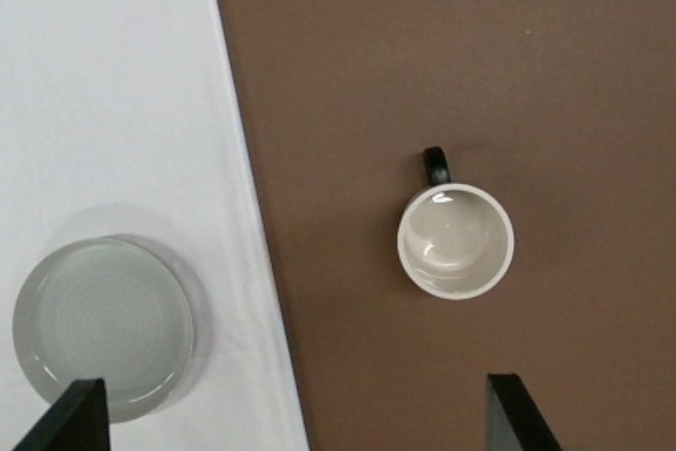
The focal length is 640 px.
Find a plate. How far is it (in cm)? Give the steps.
Location: (101, 309)
Endpoints: (17, 299), (191, 354)
Size in the image = √((191 − 17)² + (354 − 299)²) = 182 px
Actual size ≈ 18.7 cm
Depth = focal length × actual size / size in the image = 640 × 18.7 / 182 = 65.8 cm
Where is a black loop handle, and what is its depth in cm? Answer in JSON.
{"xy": [438, 171], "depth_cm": 57.5}
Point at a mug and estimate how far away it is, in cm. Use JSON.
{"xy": [456, 232], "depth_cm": 60.4}
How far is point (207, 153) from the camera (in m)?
0.625
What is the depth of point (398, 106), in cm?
60.9
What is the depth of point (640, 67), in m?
0.587
